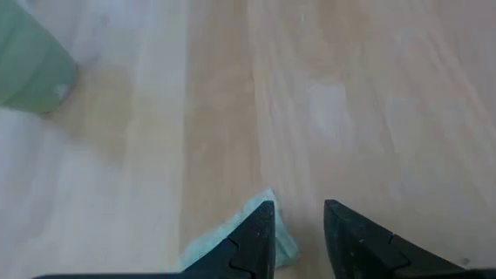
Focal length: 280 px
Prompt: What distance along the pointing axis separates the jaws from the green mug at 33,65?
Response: Approx. 4.9in.

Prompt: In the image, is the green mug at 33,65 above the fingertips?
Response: Yes.

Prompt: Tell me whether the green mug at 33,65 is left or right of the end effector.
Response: Left, as far as I can tell.

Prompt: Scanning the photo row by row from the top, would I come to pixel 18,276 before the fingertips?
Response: No.

